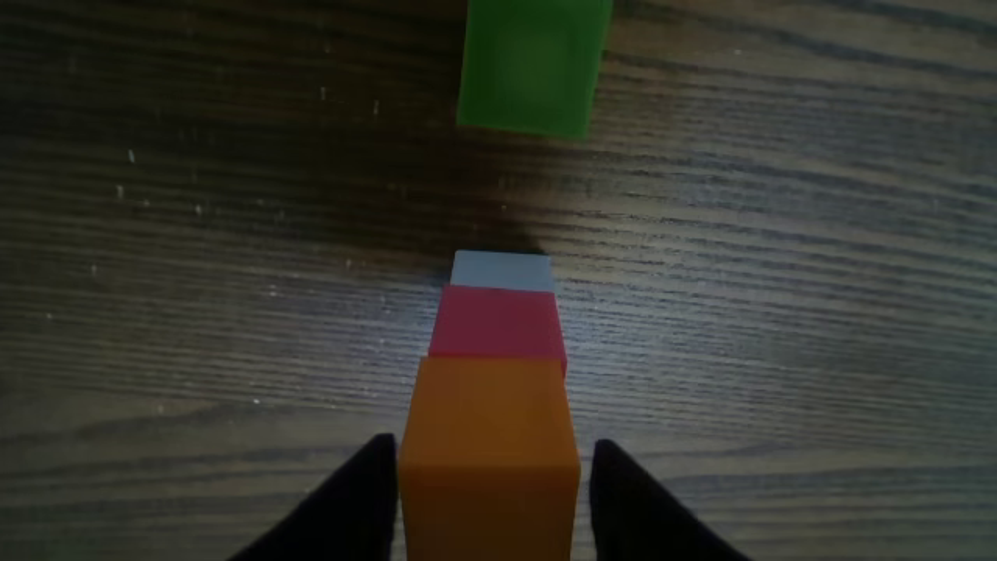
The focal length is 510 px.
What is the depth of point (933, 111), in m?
0.122
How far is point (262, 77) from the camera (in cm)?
12.0
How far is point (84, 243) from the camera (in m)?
0.139
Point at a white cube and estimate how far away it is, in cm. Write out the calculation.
Location: (502, 271)
Opposite edges: (454, 267), (552, 274)
Size in the image = sqrt((552 - 454)^2 + (274 - 267)^2) = 98 px
Actual size ≈ 2.5 cm
Distance from the camera = focal length * actual size / size in the image = 510 * 2.5 / 98 = 13.0 cm
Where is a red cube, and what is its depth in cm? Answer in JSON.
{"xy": [499, 326], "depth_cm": 10.5}
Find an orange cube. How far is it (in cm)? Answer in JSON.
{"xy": [489, 483], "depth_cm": 7.5}
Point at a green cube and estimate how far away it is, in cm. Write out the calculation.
Location: (531, 63)
Opposite edges: (463, 55), (597, 70)
Size in the image = sqrt((597 - 463)^2 + (70 - 55)^2) = 135 px
Actual size ≈ 2.5 cm
Distance from the camera = focal length * actual size / size in the image = 510 * 2.5 / 135 = 9.4 cm
